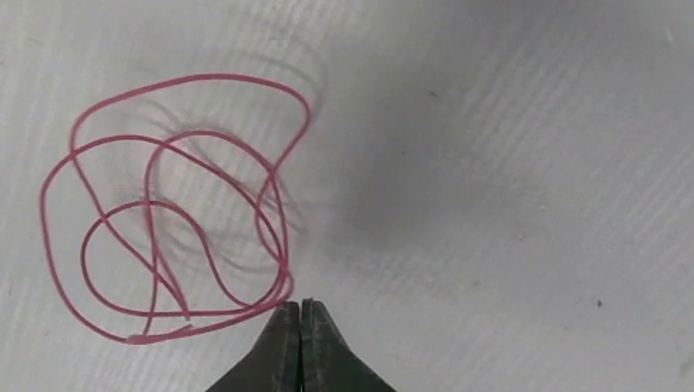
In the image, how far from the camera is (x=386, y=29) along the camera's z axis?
151 mm

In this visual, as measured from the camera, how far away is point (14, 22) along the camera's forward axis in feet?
0.510

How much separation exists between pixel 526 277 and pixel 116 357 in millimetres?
128

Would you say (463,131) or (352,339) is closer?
(463,131)

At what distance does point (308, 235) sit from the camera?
17.0 cm

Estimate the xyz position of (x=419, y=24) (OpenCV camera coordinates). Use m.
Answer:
(0.017, -0.040, 0.150)

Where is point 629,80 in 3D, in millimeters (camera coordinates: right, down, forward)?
(66, -27, 151)

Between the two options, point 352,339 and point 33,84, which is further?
point 352,339

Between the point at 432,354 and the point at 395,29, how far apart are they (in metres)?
0.092

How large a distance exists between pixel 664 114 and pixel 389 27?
2.71 inches

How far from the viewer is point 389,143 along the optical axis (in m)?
0.160

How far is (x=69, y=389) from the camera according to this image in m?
0.196

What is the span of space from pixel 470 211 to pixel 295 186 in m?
0.047

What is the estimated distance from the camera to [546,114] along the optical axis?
155mm

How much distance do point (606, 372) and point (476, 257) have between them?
53 millimetres

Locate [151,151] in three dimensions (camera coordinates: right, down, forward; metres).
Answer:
(-0.053, -0.012, 0.165)

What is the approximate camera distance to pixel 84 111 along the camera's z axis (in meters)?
0.162

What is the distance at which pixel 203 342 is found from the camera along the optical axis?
18.5 centimetres

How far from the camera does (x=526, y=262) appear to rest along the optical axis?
0.169 metres

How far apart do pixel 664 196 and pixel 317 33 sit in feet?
0.315
